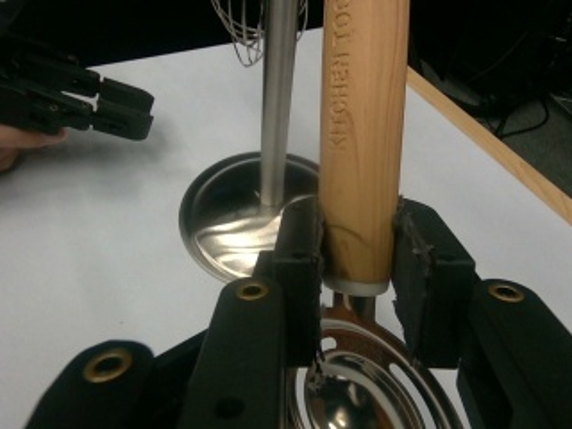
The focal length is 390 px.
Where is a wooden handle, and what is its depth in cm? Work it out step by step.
Pixel: (363, 22)
Opposite edges: (321, 145), (400, 148)
Size in pixels = √((400 - 321)² + (148 - 145)²) = 79 px
Physical size ≈ 1.9 cm
Distance = focal length · physical size / size in pixels = 390 · 1.9 / 79 = 9.4 cm
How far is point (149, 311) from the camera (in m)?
0.265
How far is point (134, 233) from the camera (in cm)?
30.2
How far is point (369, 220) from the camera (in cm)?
9.5
